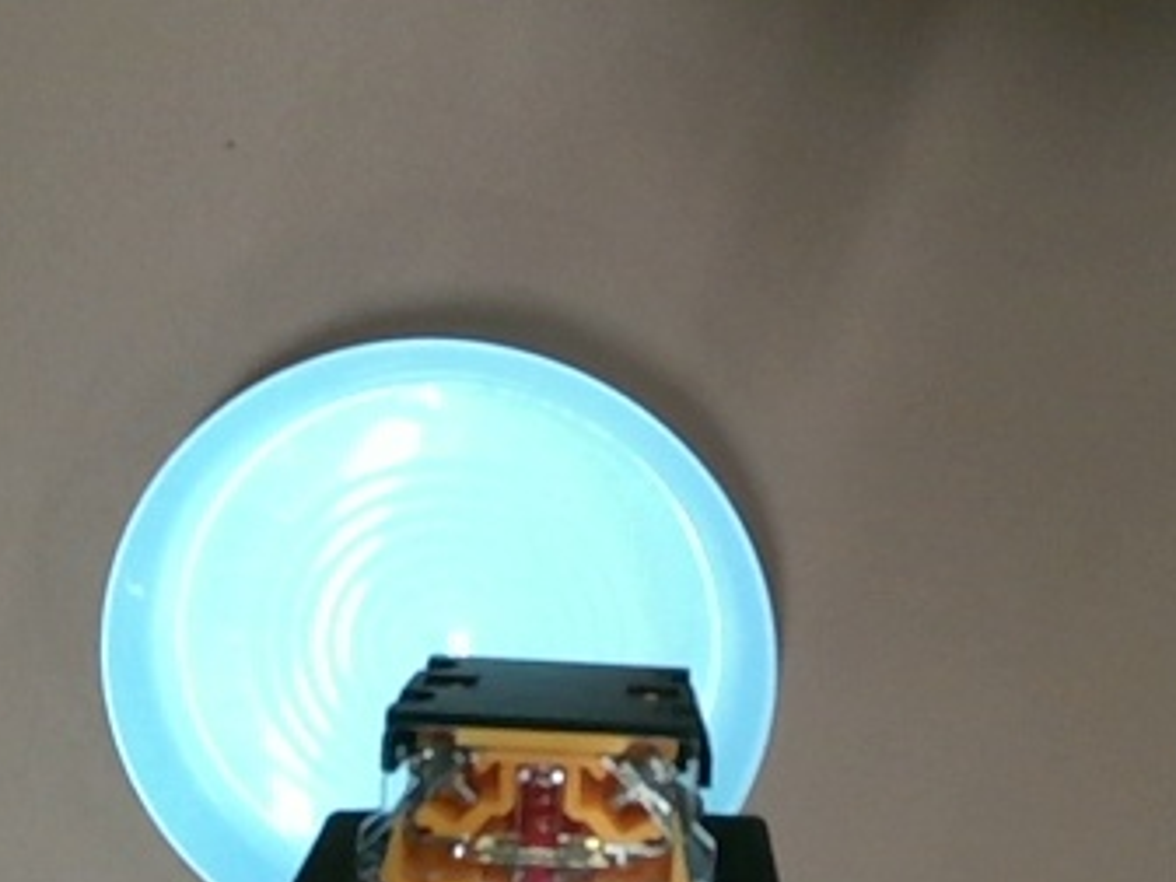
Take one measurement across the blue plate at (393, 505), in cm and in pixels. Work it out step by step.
Physical size ≈ 18.0 cm
Edges: (105, 680), (743, 531)
Size in pixels = √((743 - 105)² + (680 - 531)²) = 655 px
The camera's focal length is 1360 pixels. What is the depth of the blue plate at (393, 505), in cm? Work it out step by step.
Distance = focal length · physical size / size in pixels = 1360 · 18.0 / 655 = 37.4 cm
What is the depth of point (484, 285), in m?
0.371
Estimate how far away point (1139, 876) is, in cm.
41.1
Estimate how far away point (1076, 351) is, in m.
0.379
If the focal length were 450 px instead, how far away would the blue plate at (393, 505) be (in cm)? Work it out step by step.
Distance = focal length · physical size / size in pixels = 450 · 18.0 / 655 = 12.4 cm
